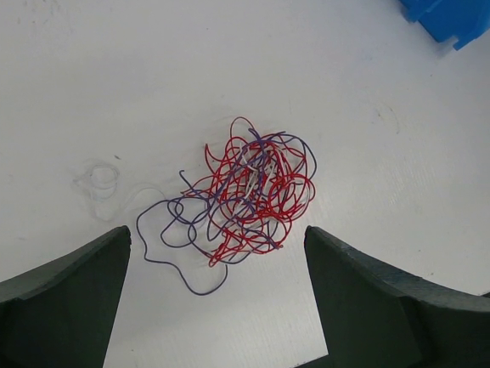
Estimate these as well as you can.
quick check: the blue divided bin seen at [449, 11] left or right of the tool tip
Answer:
Right.
If we only count the gripper's forward direction, how far is the blue divided bin from the fingertips in inches? Roughly is fine. Say it as you would aloud.
Answer:
Twelve inches.
